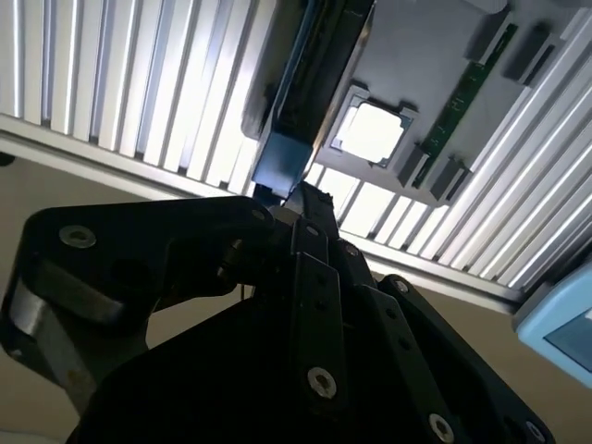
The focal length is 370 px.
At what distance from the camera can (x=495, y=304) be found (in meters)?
0.419

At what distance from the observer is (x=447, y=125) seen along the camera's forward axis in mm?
289

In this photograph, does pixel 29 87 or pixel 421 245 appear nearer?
pixel 29 87

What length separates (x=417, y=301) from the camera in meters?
0.112

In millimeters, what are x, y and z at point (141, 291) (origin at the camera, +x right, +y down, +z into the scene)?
(-29, 14, 69)

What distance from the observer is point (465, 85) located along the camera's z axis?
278 millimetres

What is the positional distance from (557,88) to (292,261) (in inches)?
12.48

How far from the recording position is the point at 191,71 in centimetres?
29.1

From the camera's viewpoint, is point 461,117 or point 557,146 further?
point 557,146

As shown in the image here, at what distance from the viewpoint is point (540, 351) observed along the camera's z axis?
411 millimetres

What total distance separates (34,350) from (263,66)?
0.257 m

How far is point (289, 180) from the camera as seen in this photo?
16.8 centimetres

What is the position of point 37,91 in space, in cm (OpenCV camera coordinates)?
(-21.3, -10.7, 30.1)

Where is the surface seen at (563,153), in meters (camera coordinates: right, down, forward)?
(0.245, -0.061, 0.329)

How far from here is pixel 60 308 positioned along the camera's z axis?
0.069 metres

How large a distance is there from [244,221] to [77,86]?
278 millimetres

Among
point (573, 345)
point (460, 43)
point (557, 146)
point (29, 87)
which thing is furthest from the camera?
point (573, 345)

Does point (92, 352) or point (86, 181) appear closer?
point (92, 352)

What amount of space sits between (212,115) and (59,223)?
252mm

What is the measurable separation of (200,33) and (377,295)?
257mm

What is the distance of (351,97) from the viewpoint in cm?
28.4

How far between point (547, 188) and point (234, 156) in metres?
0.299

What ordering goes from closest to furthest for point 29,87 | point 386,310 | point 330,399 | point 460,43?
1. point 330,399
2. point 386,310
3. point 460,43
4. point 29,87
